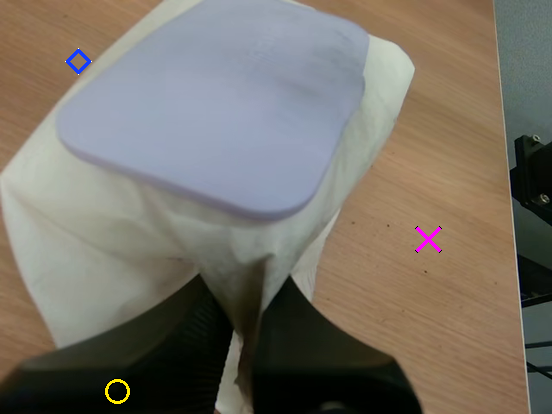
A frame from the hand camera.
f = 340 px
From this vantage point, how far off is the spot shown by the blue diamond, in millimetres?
184
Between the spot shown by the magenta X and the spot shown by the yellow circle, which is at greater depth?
spot shown by the magenta X
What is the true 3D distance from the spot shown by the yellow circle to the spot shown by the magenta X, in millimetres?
199
